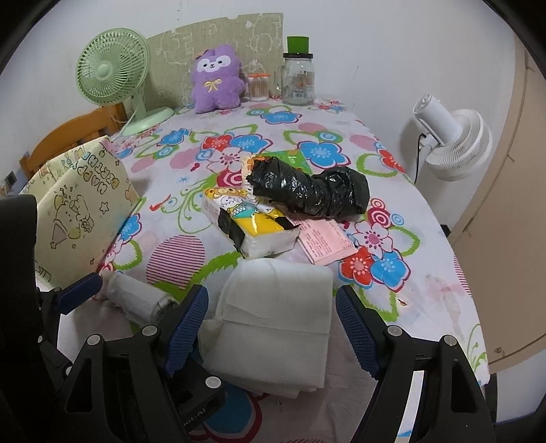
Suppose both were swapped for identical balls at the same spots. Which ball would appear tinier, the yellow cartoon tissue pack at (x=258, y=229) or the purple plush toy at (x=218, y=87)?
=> the purple plush toy
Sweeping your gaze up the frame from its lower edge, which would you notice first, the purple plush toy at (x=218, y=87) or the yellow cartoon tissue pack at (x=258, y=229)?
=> the yellow cartoon tissue pack
